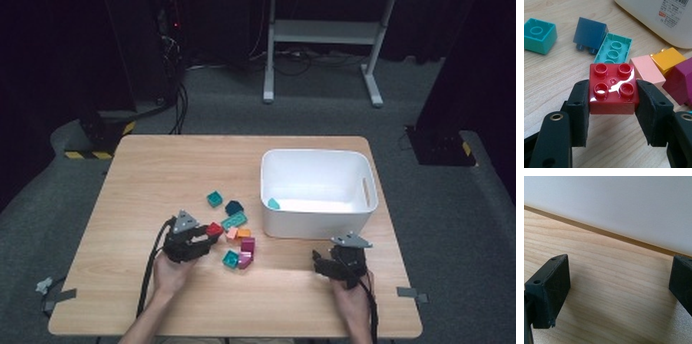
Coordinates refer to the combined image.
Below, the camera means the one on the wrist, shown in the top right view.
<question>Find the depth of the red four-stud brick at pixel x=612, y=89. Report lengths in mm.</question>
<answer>96 mm</answer>
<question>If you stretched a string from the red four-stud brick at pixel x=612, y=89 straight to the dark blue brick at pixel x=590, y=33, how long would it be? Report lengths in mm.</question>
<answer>95 mm</answer>
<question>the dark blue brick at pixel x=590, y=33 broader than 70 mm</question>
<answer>no</answer>
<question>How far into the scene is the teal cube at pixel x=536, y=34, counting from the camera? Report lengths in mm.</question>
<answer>162 mm</answer>
